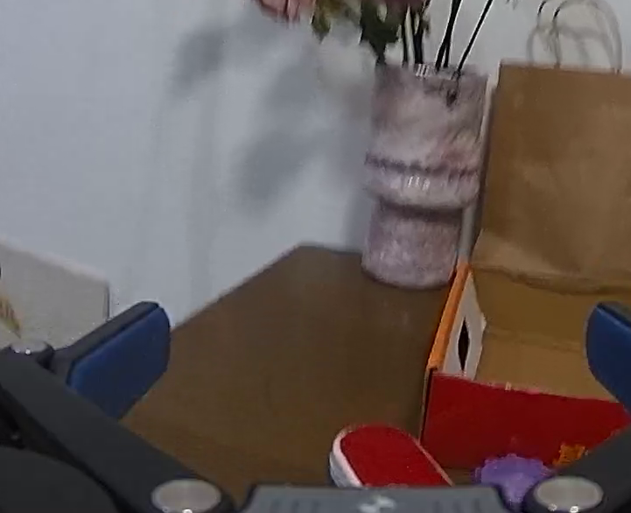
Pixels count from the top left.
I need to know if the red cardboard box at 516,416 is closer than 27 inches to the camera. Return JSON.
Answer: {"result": true}
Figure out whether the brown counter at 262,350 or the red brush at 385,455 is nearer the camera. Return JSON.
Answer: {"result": "red brush"}
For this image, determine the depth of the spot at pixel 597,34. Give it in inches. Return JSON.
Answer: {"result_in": 26.4}
